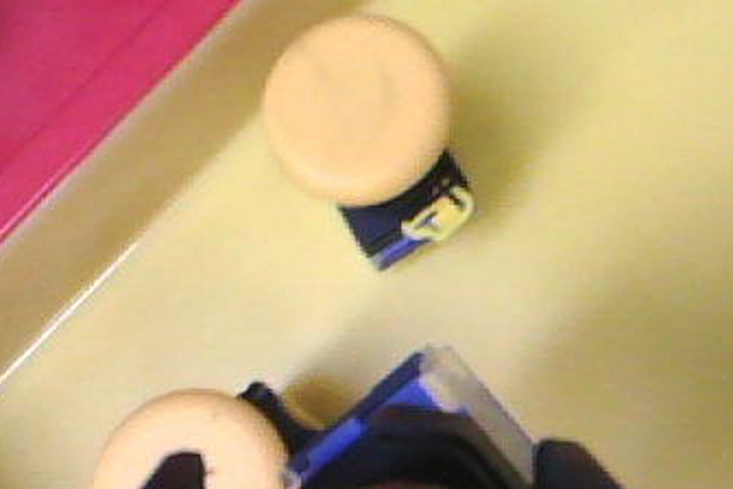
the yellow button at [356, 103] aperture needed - 4cm.
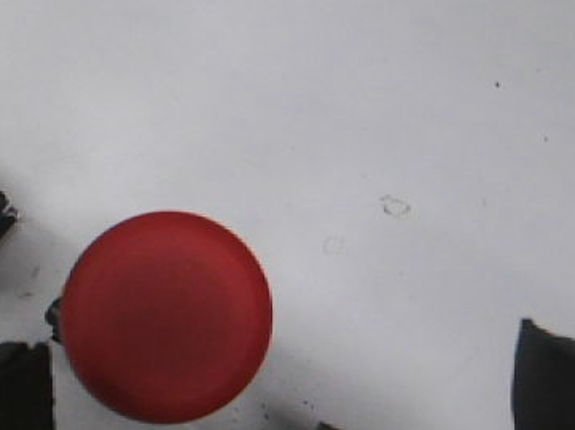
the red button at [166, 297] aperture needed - 4cm.
